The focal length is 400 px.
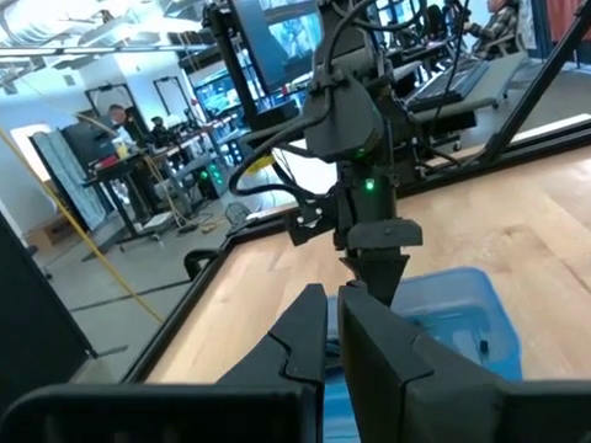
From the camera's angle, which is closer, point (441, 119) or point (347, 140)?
point (347, 140)

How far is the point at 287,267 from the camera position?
65.4 cm

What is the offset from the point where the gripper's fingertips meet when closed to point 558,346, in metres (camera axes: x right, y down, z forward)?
(0.205, 0.081, 0.214)

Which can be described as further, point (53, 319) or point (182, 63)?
point (182, 63)

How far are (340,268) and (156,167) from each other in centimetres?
398.9

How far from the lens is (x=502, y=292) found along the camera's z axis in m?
0.408

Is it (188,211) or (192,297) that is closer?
(192,297)

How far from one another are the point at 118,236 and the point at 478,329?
4.648 m

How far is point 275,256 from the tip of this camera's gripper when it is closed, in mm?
610

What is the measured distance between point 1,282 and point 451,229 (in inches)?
90.41

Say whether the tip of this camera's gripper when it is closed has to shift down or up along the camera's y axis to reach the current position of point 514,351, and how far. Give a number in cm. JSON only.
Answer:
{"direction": "down", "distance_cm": 8.3}

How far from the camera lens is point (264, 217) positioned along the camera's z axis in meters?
0.881

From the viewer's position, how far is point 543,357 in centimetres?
31.9

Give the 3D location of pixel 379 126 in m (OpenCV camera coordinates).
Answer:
(0.071, -0.081, 0.340)

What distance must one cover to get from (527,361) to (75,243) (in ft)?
18.959

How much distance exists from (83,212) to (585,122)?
4.582 meters

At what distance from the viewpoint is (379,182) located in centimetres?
37.6

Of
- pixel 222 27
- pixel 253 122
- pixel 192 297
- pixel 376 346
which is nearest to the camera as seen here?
pixel 376 346

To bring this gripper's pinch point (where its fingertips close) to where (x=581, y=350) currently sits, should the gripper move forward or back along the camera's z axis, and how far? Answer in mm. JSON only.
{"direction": "forward", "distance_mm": 203}

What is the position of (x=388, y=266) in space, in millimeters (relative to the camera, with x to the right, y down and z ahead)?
(83, 40, 360)

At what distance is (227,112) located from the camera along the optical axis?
16.098 ft

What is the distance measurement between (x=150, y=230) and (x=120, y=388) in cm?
446.4

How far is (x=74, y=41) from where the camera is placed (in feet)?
14.894

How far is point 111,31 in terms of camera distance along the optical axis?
4686 mm

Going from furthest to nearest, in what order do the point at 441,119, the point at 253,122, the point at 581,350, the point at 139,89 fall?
1. the point at 139,89
2. the point at 253,122
3. the point at 441,119
4. the point at 581,350

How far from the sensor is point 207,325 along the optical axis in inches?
22.74

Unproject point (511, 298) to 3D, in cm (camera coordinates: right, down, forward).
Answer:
(21.3, 7.6, 39.4)
